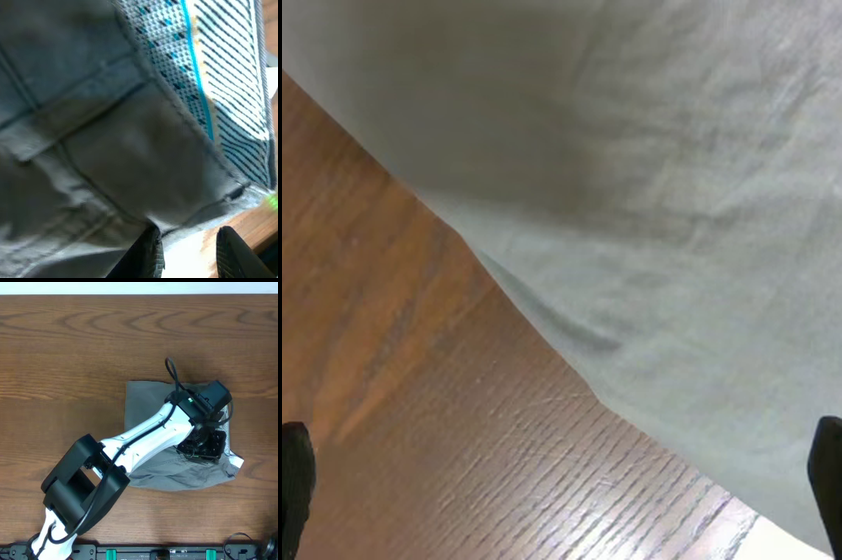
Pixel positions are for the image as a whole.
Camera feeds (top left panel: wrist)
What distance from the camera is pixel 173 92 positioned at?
85 mm

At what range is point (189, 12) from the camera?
0.245ft

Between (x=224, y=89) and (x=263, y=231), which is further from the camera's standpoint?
(x=263, y=231)

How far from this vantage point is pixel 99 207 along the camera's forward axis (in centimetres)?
9.4

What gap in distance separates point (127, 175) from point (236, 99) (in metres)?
0.04

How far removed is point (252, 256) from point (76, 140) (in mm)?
59

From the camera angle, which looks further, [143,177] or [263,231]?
[263,231]

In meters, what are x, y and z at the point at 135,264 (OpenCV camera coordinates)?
(-0.001, 0.031, 0.067)

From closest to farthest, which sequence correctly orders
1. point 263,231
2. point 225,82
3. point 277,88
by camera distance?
point 225,82 → point 277,88 → point 263,231

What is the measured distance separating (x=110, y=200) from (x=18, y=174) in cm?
2.8

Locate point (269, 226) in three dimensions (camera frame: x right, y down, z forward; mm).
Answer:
(124, 83, 241)

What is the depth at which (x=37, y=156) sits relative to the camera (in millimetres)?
85

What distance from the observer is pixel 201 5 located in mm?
74

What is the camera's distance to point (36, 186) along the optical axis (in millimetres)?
87

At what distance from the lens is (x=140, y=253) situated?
0.07m

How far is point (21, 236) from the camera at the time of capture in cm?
9.0

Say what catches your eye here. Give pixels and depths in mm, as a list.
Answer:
- grey shorts (45,143): 84 mm

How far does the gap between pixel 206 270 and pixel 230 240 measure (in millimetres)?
179
